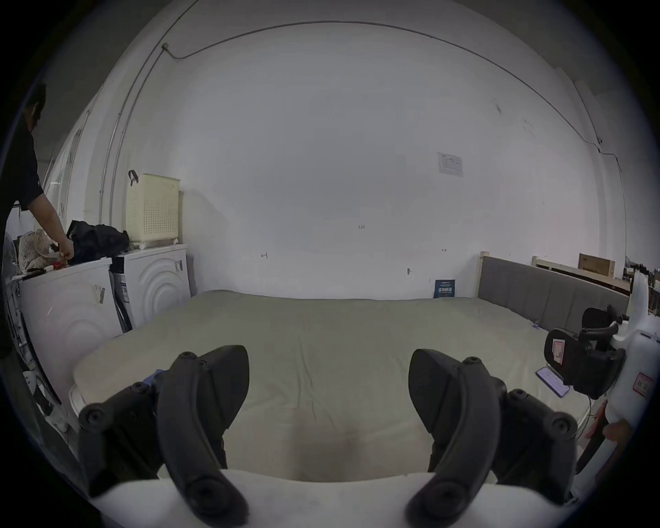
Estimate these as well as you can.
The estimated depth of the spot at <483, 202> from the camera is 45.5 inches.
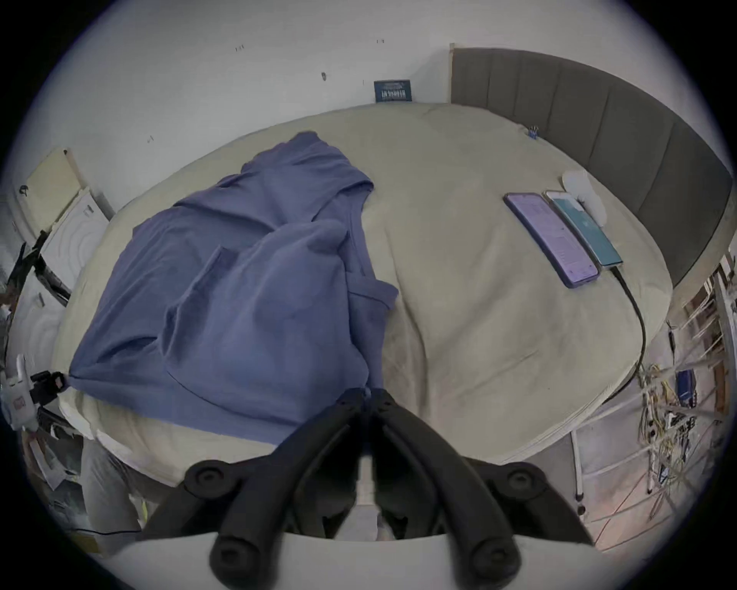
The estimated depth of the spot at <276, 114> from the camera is 28.5 inches.
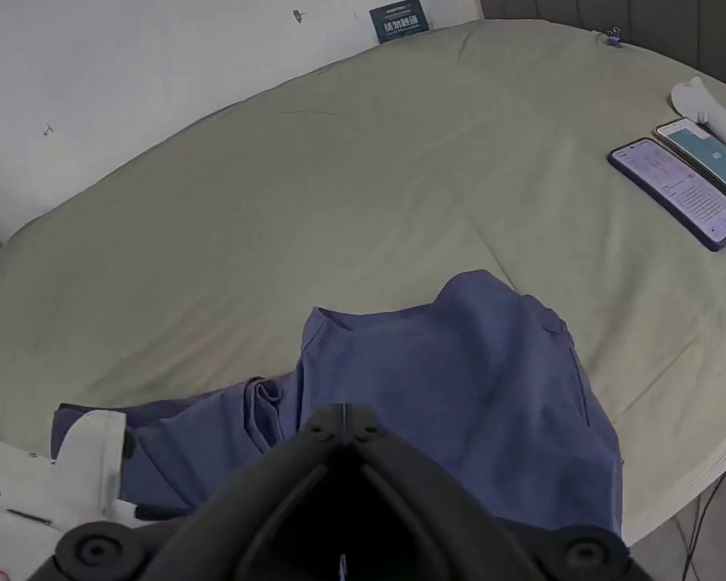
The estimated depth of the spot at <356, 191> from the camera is 15.6 inches.
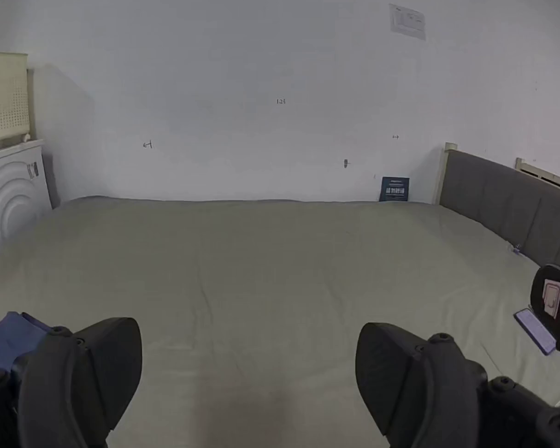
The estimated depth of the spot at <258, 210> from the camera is 42.8 inches.
